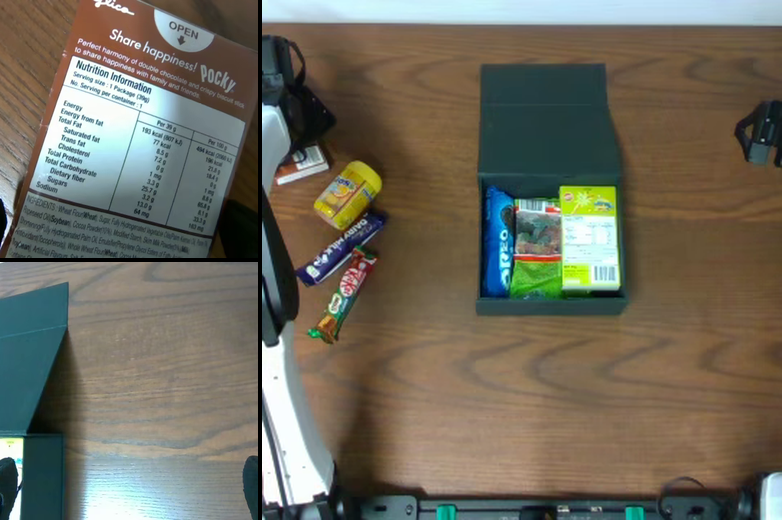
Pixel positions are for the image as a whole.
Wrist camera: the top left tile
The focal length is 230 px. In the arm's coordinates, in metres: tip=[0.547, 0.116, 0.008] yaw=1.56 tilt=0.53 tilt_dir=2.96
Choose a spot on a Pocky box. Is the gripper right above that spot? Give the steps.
Pocky box: pixel (167, 123)
Where the gripper would land: (108, 211)
Error right in the picture ~ 0.021 m
Error up in the picture ~ 0.036 m
Picture right, in the arm's axes = (cos(yaw), sin(yaw)) = (cos(1.56), sin(1.56)) = (0.011, 1.000)
Picture up, in the arm's axes = (-sin(yaw), cos(yaw)) = (-1.000, 0.011)
Move = error right * picture right + error up * picture up = 0.021 * (0.011, 1.000) + 0.036 * (-1.000, 0.011) = (-0.036, 0.021) m
Target = tip + move = (0.547, 0.116) + (-0.036, 0.021) = (0.511, 0.137) m
Length of the move = sqrt((-0.036)**2 + 0.021**2) = 0.042 m
Lined up (within 0.02 m)? 0.042 >= 0.02, so no
